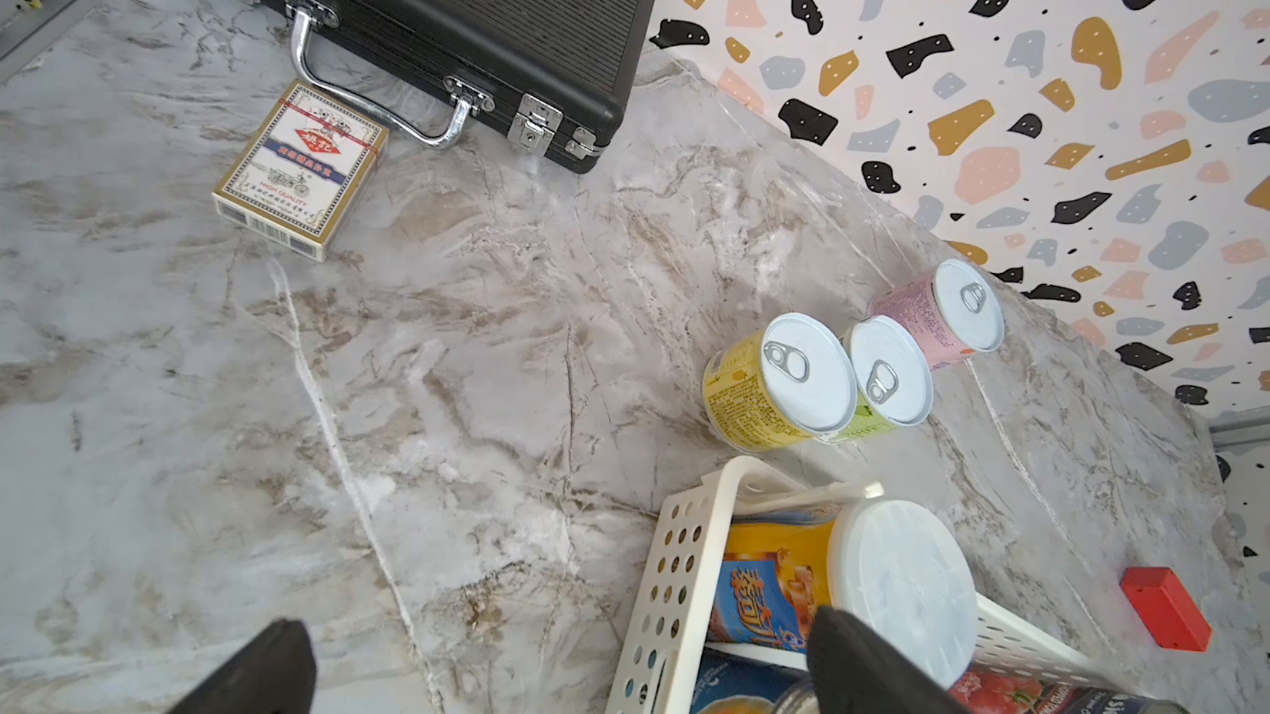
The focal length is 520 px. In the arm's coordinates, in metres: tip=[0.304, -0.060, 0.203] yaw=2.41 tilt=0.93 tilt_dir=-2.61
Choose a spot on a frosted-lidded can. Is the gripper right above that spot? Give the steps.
Frosted-lidded can: at (947, 308)
Spot straight below the gripper: (415, 602)
Error right in the image: about 0.371 m
Error up in the image: about 0.191 m
Image right, in the arm's axes = (cos(yaw), sin(yaw)) = (cos(2.41), sin(2.41)) = (-0.744, 0.668)
Image up, in the arm's axes = (-sin(yaw), cos(yaw)) = (-0.668, -0.744)
Move = error right * image right + error up * image up = 0.371 * (-0.744, 0.668) + 0.191 * (-0.668, -0.744) = (-0.404, 0.106) m
Goal = tip + move = (0.304, -0.060) + (-0.404, 0.106) = (-0.100, 0.046) m
Length of the move = sqrt((-0.404)^2 + 0.106^2) = 0.418 m
Lined up (within 0.02 m)? 0.418 >= 0.02, so no
